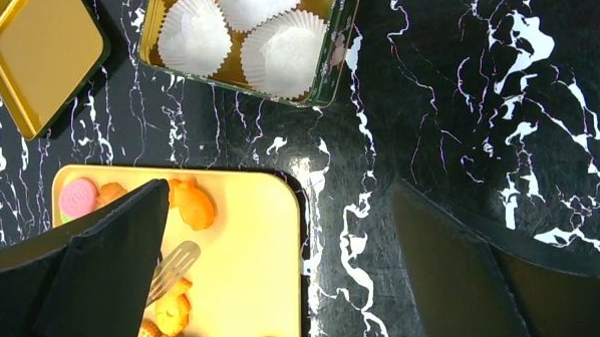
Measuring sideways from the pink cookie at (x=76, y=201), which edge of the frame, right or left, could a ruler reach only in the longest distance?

Right.

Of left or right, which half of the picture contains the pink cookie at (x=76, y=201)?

Left.

